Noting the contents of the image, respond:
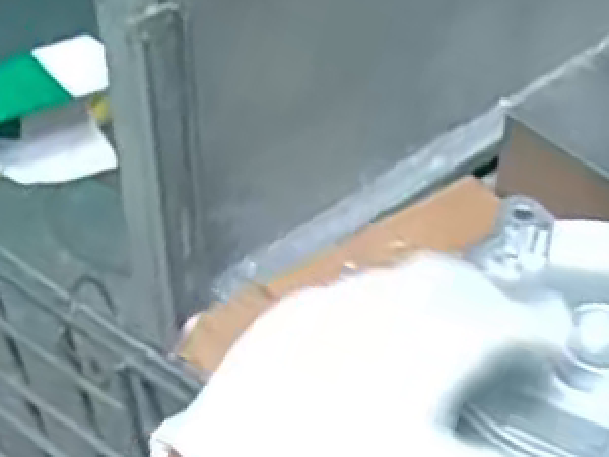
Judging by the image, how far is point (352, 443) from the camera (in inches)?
16.95

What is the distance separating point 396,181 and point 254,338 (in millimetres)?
287

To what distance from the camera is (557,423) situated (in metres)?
0.481

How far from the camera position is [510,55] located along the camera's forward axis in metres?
0.743

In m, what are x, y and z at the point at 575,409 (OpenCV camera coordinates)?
(0.108, 0.072, 0.488)

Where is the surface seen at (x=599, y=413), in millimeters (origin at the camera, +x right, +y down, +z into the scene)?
(118, 74, 488)

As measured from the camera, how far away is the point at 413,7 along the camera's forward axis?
2.120ft

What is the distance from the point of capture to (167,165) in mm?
543

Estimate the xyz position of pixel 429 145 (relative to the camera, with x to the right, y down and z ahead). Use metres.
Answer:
(0.074, -0.049, 0.733)

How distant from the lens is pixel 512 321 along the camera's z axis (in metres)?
0.444

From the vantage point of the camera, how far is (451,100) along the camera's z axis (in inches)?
28.72

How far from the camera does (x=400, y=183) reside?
714 millimetres

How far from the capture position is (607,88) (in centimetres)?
66.5
